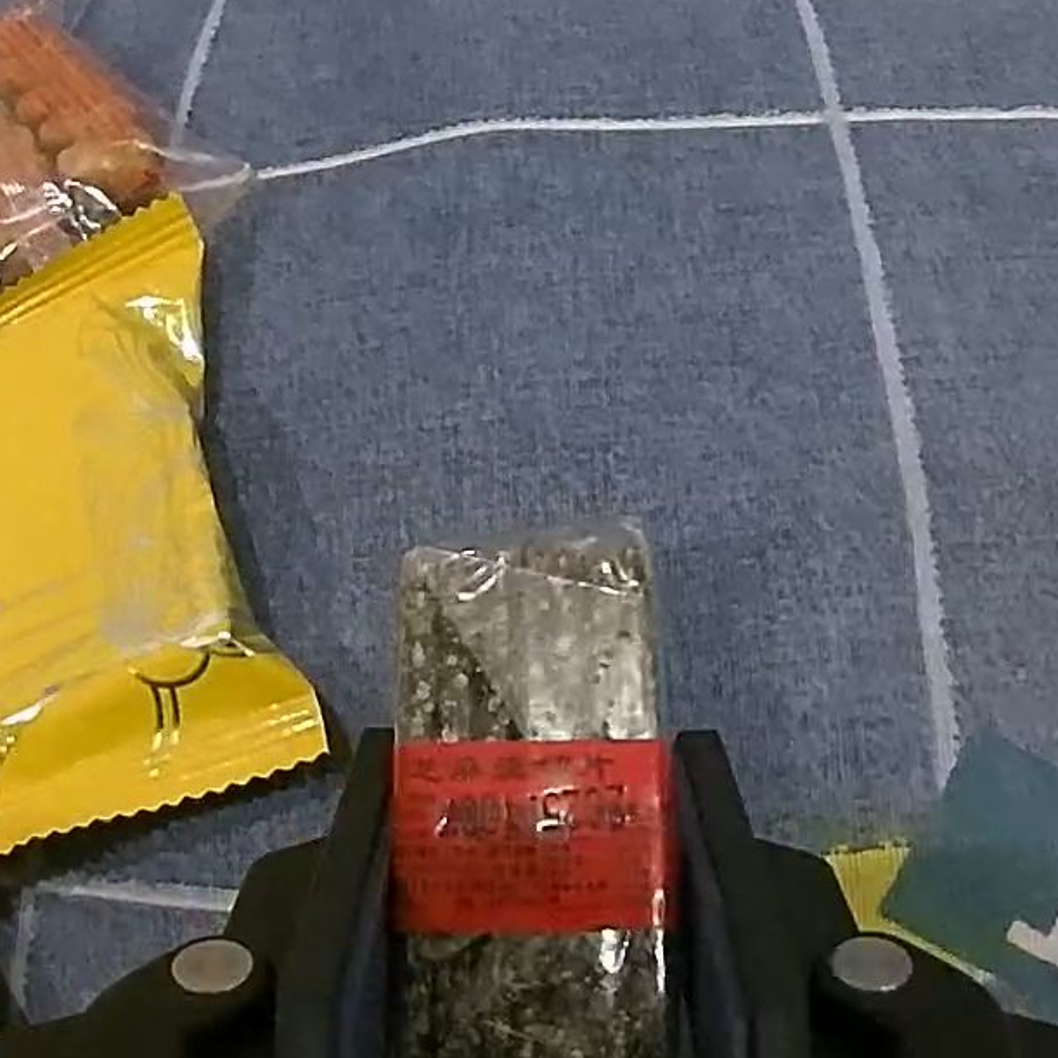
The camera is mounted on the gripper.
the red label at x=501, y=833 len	26 mm
